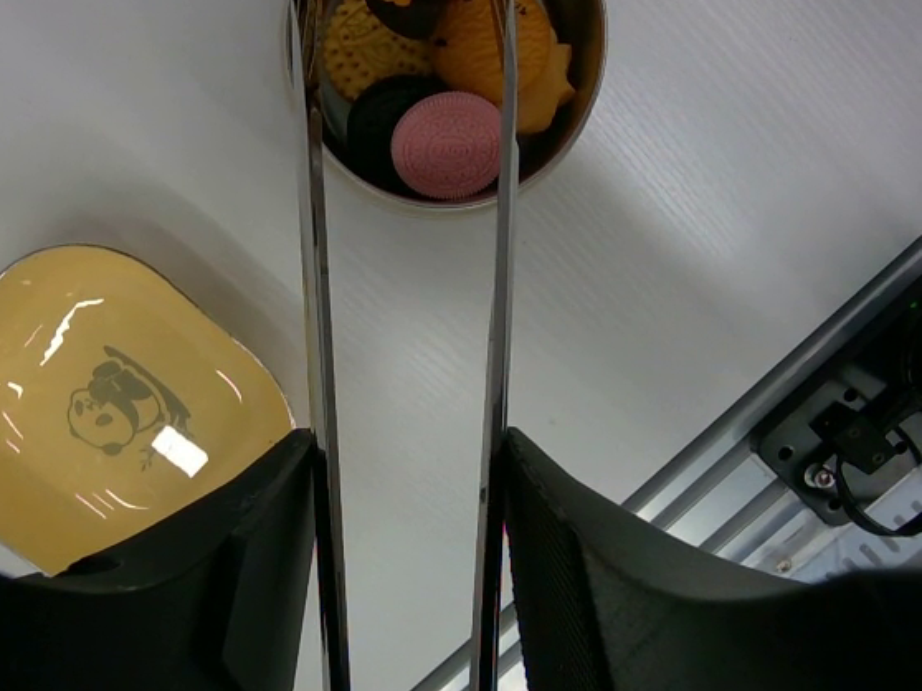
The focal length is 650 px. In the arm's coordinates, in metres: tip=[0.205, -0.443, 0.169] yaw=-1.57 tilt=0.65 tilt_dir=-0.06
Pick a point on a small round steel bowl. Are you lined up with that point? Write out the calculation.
Small round steel bowl: at (587, 63)
Going straight down, the gripper lands at: (395, 329)
Offset right in the picture ≈ 0.070 m
Offset up in the picture ≈ 0.105 m
Picture right, in the arm's axes = (cos(yaw), sin(yaw)) = (cos(-1.57), sin(-1.57)) = (0.001, -1.000)
Picture up, in the arm's axes = (-sin(yaw), cos(yaw)) = (1.000, 0.001)
Move = offset right × picture right + offset up × picture up = 0.070 × (0.001, -1.000) + 0.105 × (1.000, 0.001) = (0.105, -0.070) m
Target = tip + move = (0.205, -0.443) + (0.105, -0.070) = (0.310, -0.513) m
Length of the move = √(0.105² + (-0.070)²) = 0.126 m
Lined up (within 0.02 m)? 0.126 ≥ 0.02, so no
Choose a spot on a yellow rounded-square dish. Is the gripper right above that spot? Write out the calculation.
Yellow rounded-square dish: at (80, 402)
Going straight down, the gripper lands at: (395, 329)
Offset right in the picture ≈ -0.147 m
Offset up in the picture ≈ -0.030 m
Picture right, in the arm's axes = (cos(yaw), sin(yaw)) = (cos(-1.57), sin(-1.57)) = (0.001, -1.000)
Picture up, in the arm's axes = (-sin(yaw), cos(yaw)) = (1.000, 0.001)
Move = offset right × picture right + offset up × picture up = -0.147 × (0.001, -1.000) + (-0.030) × (1.000, 0.001) = (-0.030, 0.147) m
Target = tip + move = (0.205, -0.443) + (-0.030, 0.147) = (0.175, -0.296) m
Length of the move = √((-0.030)² + 0.147²) = 0.150 m
Lined up (within 0.02 m)? 0.150 ≥ 0.02, so no
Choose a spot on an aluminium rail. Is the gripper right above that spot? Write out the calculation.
Aluminium rail: at (717, 453)
Going straight down, the gripper lands at: (395, 329)
Offset right in the picture ≈ 0.160 m
Offset up in the picture ≈ -0.065 m
Picture right, in the arm's axes = (cos(yaw), sin(yaw)) = (cos(-1.57), sin(-1.57)) = (0.001, -1.000)
Picture up, in the arm's axes = (-sin(yaw), cos(yaw)) = (1.000, 0.001)
Move = offset right × picture right + offset up × picture up = 0.160 × (0.001, -1.000) + (-0.065) × (1.000, 0.001) = (-0.065, -0.160) m
Target = tip + move = (0.205, -0.443) + (-0.065, -0.160) = (0.140, -0.603) m
Length of the move = √((-0.065)² + (-0.160)²) = 0.173 m
Lined up (within 0.02 m)? 0.173 ≥ 0.02, so no
